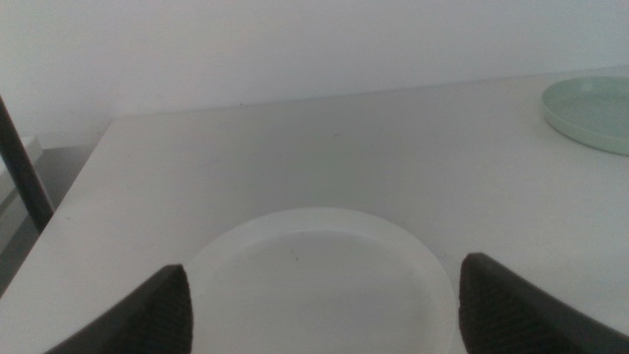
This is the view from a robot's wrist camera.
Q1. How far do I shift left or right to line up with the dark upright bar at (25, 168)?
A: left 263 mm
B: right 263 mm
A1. A

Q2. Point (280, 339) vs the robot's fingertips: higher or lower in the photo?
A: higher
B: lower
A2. B

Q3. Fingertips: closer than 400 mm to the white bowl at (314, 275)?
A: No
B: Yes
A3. B

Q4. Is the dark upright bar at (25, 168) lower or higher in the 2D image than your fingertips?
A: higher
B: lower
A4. A

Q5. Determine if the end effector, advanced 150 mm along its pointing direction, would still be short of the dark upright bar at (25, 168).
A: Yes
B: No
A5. A

